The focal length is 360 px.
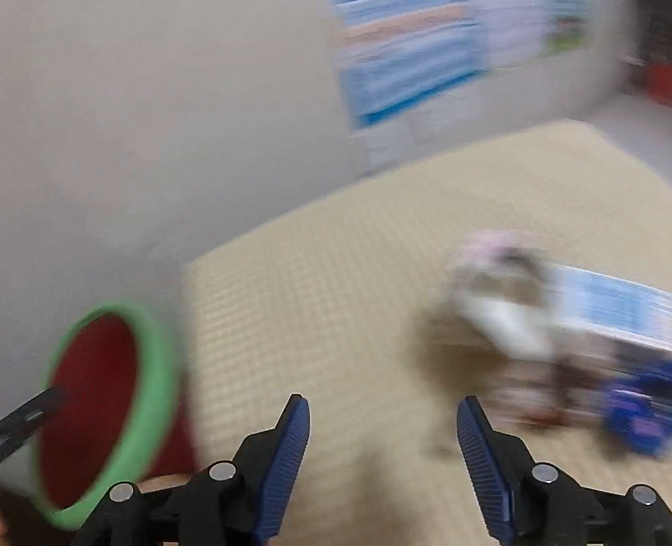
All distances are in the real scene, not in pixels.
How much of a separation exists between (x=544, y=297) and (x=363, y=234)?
0.659ft

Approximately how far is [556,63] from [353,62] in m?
0.830

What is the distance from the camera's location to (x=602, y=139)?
0.352 metres

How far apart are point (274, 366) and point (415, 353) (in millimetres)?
105

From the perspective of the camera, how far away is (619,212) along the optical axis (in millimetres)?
265

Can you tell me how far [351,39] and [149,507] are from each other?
627mm

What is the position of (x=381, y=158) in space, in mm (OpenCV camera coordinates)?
(85, -229, 676)

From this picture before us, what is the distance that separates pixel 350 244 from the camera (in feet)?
1.065

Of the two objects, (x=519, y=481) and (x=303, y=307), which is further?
(x=303, y=307)

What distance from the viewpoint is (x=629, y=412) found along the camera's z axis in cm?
14.1

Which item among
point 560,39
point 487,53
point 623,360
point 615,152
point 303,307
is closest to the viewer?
point 623,360

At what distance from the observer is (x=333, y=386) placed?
234mm

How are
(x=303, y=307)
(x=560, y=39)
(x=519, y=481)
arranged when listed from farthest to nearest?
1. (x=560, y=39)
2. (x=303, y=307)
3. (x=519, y=481)

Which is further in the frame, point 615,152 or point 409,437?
point 615,152

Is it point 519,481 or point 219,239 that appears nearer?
point 519,481

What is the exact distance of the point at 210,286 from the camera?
34.4 centimetres

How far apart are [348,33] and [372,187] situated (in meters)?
0.327

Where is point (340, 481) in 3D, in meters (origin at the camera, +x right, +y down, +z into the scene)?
(0.000, 0.125, 0.189)

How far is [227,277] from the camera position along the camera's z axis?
1.130ft

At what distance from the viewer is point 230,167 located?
1.664ft

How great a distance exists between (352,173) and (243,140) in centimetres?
23.0

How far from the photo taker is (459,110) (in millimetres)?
730

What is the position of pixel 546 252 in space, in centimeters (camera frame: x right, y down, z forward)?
(17.4, -2.1, 25.9)
